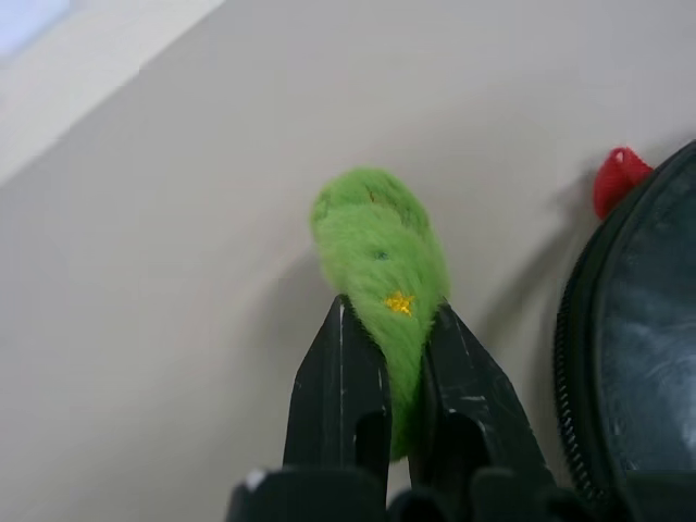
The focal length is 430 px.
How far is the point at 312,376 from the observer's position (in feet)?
0.225

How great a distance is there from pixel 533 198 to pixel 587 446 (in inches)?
3.53

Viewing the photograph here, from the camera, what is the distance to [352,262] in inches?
3.24

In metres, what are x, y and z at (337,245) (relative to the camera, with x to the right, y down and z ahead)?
(-0.002, -0.004, 0.089)

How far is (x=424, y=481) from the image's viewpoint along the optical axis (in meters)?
0.070

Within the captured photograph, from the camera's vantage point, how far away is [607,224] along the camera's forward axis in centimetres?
13.4

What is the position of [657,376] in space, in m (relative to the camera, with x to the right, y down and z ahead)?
(0.077, 0.028, 0.106)

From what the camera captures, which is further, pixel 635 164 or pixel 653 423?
pixel 635 164

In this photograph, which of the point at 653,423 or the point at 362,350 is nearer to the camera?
the point at 362,350

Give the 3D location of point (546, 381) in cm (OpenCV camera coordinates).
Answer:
(5.8, 3.4, 12.5)

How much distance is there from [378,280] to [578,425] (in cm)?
6.6

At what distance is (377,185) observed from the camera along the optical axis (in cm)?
10.8

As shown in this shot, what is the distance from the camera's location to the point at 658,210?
0.126 metres

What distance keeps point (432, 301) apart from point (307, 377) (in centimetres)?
2.6

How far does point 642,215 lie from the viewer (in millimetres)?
126

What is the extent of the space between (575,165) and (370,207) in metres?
0.101

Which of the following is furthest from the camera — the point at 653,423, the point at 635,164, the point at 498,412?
the point at 635,164

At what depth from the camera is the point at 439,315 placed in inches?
3.08

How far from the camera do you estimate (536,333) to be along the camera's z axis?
132 mm

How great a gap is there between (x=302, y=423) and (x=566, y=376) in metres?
0.080

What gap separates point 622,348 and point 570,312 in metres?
0.016

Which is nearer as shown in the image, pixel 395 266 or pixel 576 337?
pixel 395 266

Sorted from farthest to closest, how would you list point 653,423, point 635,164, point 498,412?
point 635,164 → point 653,423 → point 498,412
